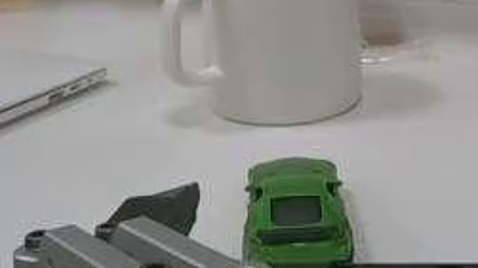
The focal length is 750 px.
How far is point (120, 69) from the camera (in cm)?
50.9
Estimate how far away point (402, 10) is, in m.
0.657
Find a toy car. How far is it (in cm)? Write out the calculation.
Position in the image: (298, 223)
Edge pixels: (248, 210), (343, 210)
Apparent size = 343 - 248 = 95 px
Physical size ≈ 3.6 cm
Depth = focal length * physical size / apparent size = 750 * 3.6 / 95 = 28.4 cm
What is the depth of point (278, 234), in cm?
25.4
